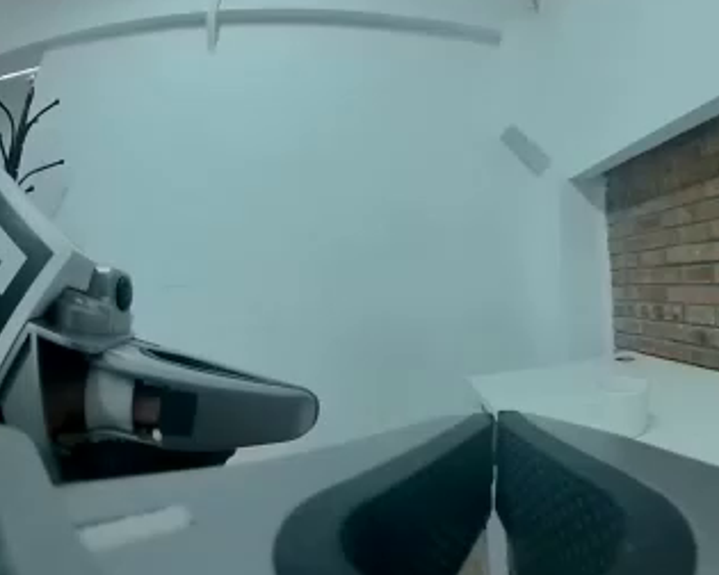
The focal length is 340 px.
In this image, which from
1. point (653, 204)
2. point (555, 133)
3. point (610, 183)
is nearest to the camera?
point (653, 204)

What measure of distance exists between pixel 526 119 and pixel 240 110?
107.7 centimetres

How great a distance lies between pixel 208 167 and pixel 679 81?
1479 mm

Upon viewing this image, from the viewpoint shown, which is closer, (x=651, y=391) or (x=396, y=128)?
(x=651, y=391)

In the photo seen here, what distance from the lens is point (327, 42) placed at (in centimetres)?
123.3

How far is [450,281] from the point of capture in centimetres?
117.3

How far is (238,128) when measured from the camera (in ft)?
4.13

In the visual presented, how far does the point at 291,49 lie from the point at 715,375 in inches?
69.86

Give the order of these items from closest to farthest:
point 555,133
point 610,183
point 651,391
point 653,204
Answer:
point 651,391
point 653,204
point 610,183
point 555,133

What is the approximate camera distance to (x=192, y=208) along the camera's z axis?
4.183 ft

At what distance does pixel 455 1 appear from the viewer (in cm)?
116.0

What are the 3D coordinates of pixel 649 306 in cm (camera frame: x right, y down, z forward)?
(85.7, 8.0, 79.4)

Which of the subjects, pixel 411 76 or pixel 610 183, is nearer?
pixel 610 183

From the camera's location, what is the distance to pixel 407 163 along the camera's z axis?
47.16 inches

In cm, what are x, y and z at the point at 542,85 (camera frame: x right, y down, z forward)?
(68.2, -83.5, 112.0)

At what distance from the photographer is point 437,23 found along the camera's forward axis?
1.17 meters

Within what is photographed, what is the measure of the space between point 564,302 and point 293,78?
1.30 meters

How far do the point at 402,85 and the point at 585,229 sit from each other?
0.89 metres

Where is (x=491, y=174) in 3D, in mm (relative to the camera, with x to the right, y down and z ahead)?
(468, -422, 1167)

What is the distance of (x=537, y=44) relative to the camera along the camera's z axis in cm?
112.5

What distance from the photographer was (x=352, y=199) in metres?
1.21

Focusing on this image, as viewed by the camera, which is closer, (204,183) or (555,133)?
(555,133)

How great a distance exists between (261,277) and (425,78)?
944 mm
